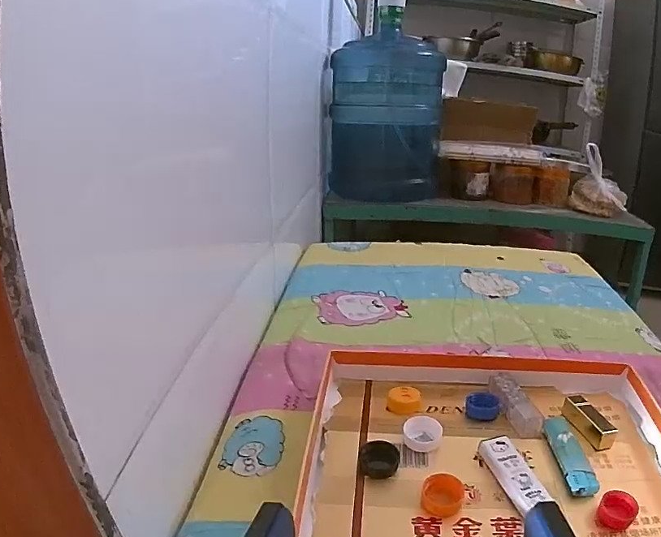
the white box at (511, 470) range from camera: 12.6 inches
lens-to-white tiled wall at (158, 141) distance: 12.3 inches
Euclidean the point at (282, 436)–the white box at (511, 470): 7.4 inches
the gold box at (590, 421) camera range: 14.2 inches
